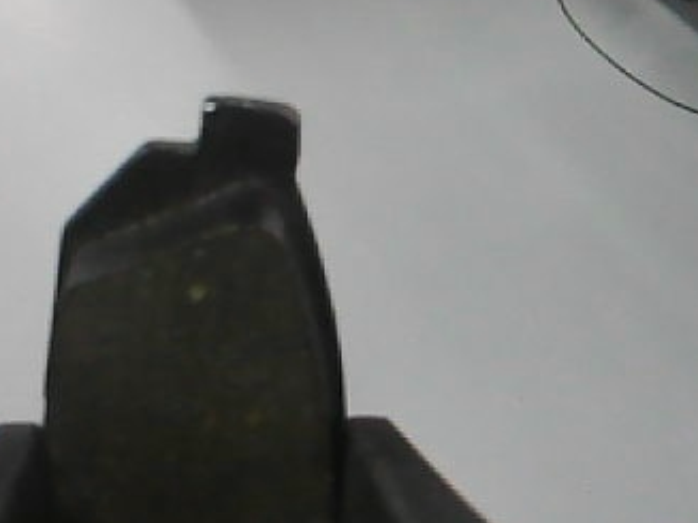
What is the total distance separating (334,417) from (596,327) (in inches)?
64.22

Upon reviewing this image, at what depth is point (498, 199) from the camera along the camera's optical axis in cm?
185.8

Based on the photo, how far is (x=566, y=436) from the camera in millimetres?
1531

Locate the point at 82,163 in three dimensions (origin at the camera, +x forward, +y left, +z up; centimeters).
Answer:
(165.9, 43.1, 15.9)

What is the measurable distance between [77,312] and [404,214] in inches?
65.63

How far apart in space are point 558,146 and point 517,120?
3.50 inches

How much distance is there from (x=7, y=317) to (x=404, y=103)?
35.38 inches

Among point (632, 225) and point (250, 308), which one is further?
point (632, 225)

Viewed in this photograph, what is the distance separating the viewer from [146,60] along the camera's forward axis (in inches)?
74.38

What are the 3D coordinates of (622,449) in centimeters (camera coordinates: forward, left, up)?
(154.2, -37.1, -25.9)

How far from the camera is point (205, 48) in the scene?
6.433 feet

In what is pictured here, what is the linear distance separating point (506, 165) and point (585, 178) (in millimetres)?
144

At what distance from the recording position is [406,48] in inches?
83.47

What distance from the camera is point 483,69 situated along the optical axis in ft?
6.97

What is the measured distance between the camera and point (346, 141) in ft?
6.13

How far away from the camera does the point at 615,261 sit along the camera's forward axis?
5.968ft

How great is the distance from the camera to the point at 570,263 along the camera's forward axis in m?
1.79

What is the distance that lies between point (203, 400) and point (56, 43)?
1.87 m

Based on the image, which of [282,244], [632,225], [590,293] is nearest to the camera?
[282,244]

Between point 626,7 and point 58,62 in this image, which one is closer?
point 58,62

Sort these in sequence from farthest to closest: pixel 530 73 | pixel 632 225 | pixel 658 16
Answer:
pixel 658 16, pixel 530 73, pixel 632 225

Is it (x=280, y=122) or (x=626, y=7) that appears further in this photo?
(x=626, y=7)

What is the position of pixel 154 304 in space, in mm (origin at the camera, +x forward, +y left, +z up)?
(110, 21, -5)
